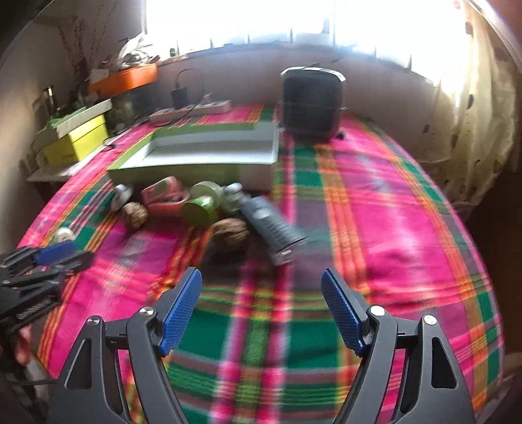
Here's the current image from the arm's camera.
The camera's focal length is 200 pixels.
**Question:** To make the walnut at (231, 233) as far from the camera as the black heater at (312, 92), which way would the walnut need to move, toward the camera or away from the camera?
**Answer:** away from the camera

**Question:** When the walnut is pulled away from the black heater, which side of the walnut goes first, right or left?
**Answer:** left

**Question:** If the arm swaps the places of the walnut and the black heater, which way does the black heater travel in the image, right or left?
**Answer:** left

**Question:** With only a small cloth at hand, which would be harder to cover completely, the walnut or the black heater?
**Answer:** the black heater

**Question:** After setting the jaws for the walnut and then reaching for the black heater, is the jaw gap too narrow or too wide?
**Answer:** too narrow

